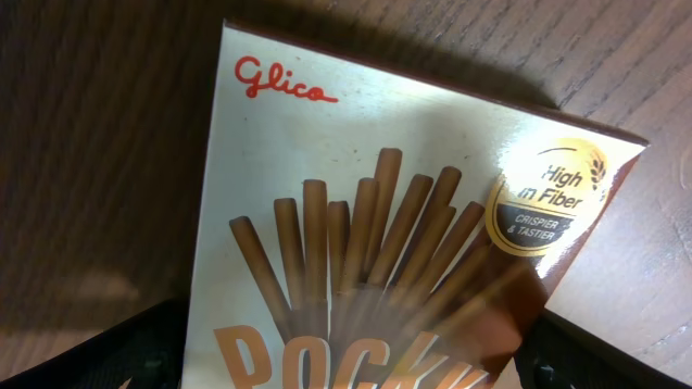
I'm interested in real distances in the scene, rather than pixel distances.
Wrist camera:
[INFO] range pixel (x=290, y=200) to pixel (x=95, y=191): 5 cm
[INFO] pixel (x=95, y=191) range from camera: 8 cm
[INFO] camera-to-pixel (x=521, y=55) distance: 8 cm
